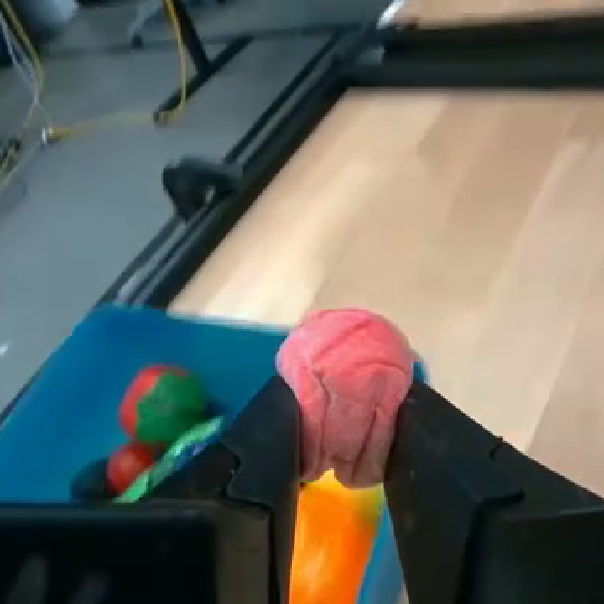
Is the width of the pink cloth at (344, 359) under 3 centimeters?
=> yes
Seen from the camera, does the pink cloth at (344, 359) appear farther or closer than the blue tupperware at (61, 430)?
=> closer
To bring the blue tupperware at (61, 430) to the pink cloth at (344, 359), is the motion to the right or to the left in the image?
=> right
